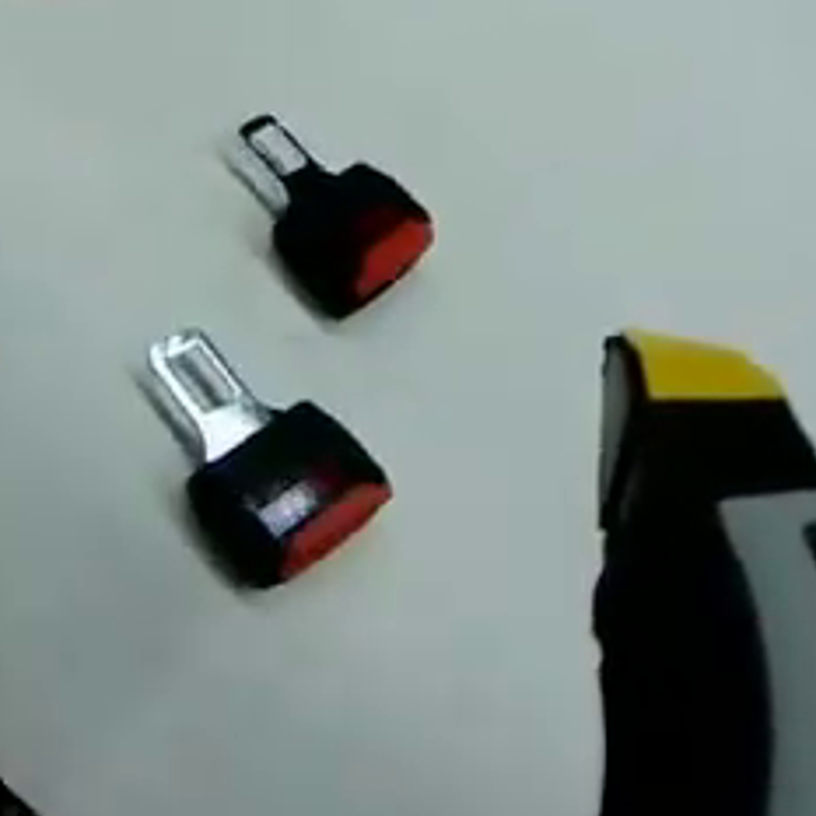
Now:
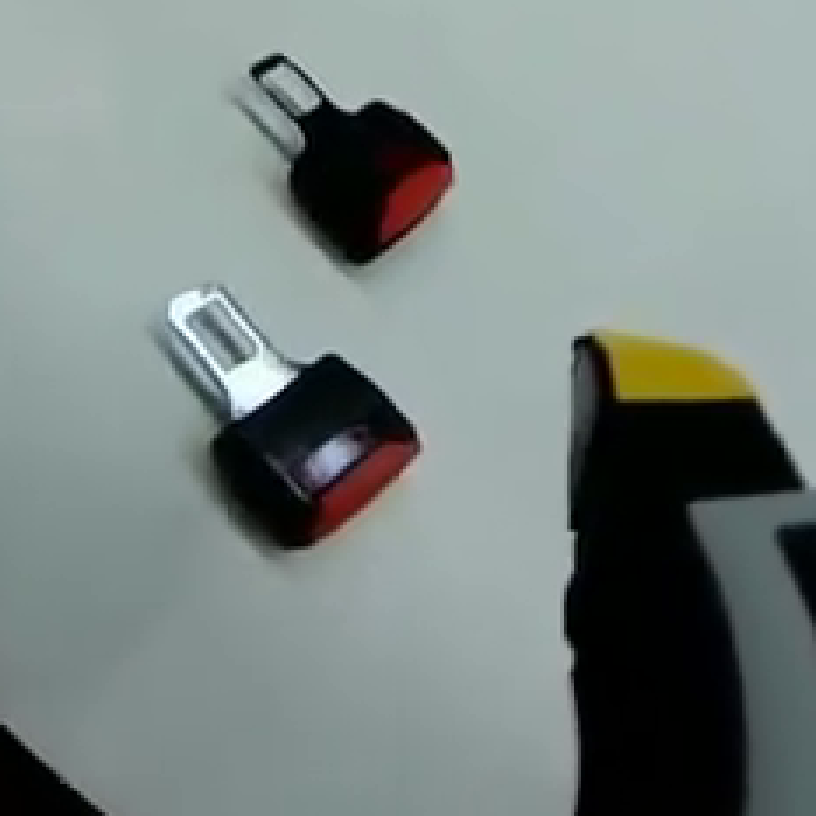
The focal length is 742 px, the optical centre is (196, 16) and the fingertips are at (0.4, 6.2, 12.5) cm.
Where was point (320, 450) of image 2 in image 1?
[292, 491]
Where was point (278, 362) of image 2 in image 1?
[253, 407]
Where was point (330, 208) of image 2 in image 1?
[310, 264]
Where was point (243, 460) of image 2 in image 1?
[217, 501]
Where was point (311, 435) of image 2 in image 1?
[284, 477]
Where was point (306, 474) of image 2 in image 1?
[278, 515]
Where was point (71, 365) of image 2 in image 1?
[51, 404]
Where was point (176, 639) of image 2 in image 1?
[147, 680]
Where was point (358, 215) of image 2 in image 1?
[337, 272]
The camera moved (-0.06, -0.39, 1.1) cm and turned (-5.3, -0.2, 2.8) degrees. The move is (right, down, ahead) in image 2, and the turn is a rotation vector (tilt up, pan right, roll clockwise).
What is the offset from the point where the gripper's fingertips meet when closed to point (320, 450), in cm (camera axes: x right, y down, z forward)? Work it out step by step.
In image 1: (292, 491)
Lens distortion: too large to triangulate
Depth ~ 17.9 cm
Right of the camera ~ 3.4 cm
Down from the camera ~ 12.1 cm
Offset = (right, down, depth) - fingertips = (3.4, 12.1, 17.9) - (0.4, 6.2, 12.5) = (3.0, 5.9, 5.4) cm
Between the fingers? no
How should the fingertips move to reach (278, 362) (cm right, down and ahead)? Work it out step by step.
In image 1: (253, 407)
Lens distortion: too large to triangulate
Depth ~ 21.7 cm
Right of the camera ~ 2.6 cm
Down from the camera ~ 11.0 cm
Offset = (right, down, depth) - fingertips = (2.6, 11.0, 21.7) - (0.4, 6.2, 12.5) = (2.2, 4.8, 9.2) cm
Between the fingers? no
